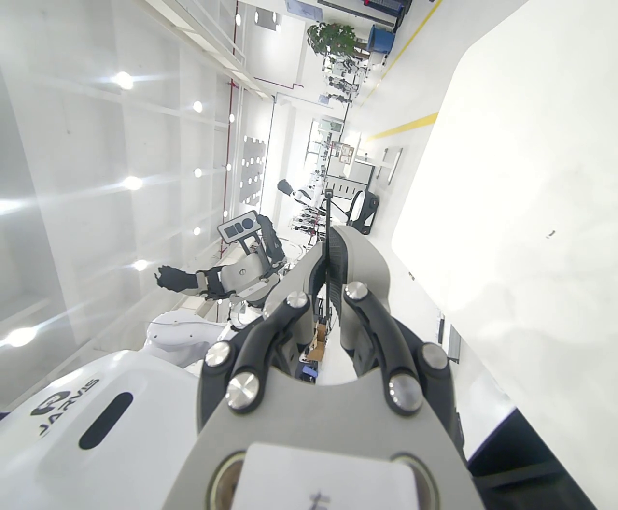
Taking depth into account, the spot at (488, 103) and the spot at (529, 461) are 0.85 metres apart.
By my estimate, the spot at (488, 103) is 0.44 metres from the camera.
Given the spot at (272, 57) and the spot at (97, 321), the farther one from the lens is the spot at (272, 57).
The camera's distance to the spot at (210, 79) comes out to 5.87 metres.
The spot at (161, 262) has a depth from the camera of 5.50 metres.
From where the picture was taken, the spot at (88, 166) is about 3.75 metres away.
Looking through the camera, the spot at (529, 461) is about 0.53 metres away.
